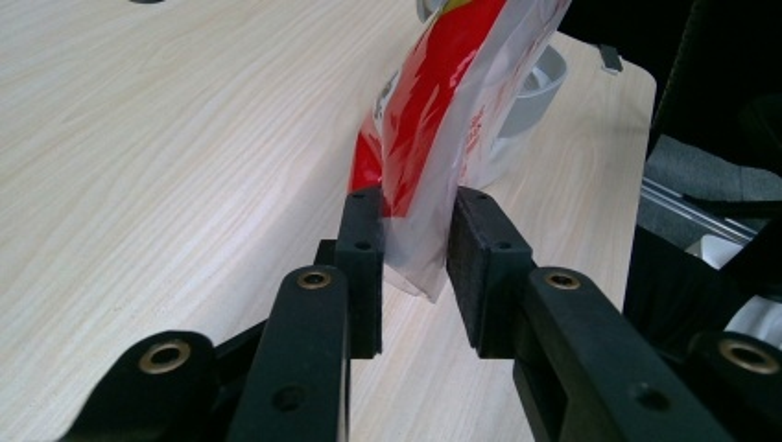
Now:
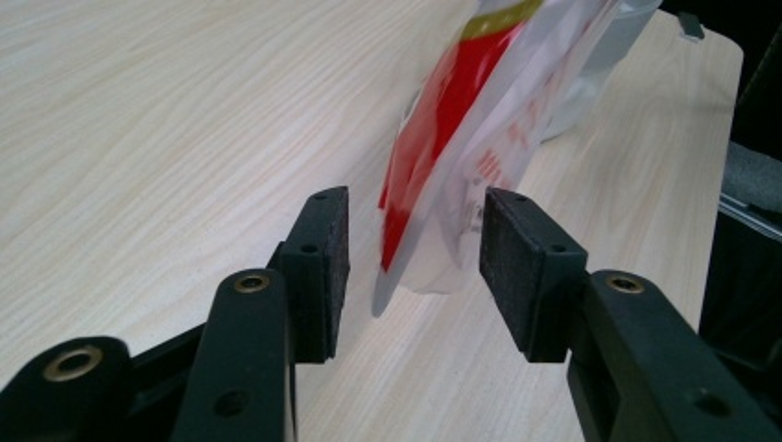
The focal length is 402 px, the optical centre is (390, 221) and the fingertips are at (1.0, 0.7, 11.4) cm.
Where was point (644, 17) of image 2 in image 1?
[552, 90]
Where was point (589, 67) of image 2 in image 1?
[509, 131]
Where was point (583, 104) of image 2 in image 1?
[511, 155]
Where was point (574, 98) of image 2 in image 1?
[501, 153]
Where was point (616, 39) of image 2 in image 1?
[528, 111]
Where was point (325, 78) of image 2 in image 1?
[266, 139]
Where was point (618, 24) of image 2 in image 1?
[529, 99]
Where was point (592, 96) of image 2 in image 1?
[519, 149]
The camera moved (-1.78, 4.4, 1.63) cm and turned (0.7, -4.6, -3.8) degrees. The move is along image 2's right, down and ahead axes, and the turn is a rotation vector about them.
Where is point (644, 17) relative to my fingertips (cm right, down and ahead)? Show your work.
Same point in image 1: (552, 90)
Lens distortion: small
Corrected for the turn = (552, 90) rotated by (-0.7, 4.6, 3.8) degrees = (599, 103)
Parallax in y = 103 - 17 = 86 px
Pixels from centre = 103 - 221 = -118 px
Depth = (focal length · move down - pixels from centre · move ahead) / parallax = (402 · 4.4 - (-118) · 1.63) / 86 = (1768.8 - (-192.34)) / 86 = 1961.14 / 86 = 22.8 cm
Right of the camera ≈ 14.6 cm
Down from the camera ≈ -11.7 cm
From the fingertips = (right, down, depth) - fingertips = (14.6, -11.7, 22.8) - (1.0, 0.7, 11.4) = (13.6, -12.4, 11.4) cm
Between the fingers? no
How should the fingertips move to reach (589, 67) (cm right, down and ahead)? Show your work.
Same point in image 1: (509, 131)
Lens distortion: small
Corrected for the turn = (509, 131) rotated by (-0.7, 4.6, 3.8) degrees = (550, 143)
Parallax in y = 143 - 67 = 76 px
Pixels from centre = 143 - 221 = -78 px
Depth = (focal length · move down - pixels from centre · move ahead) / parallax = (402 · 4.4 - (-78) · 1.63) / 76 = (1768.8 - (-127.14)) / 76 = 1895.94 / 76 = 24.9 cm
Right of the camera ≈ 12.4 cm
Down from the camera ≈ -9.7 cm
From the fingertips = (right, down, depth) - fingertips = (12.4, -9.7, 24.9) - (1.0, 0.7, 11.4) = (11.4, -10.4, 13.5) cm
Between the fingers? no
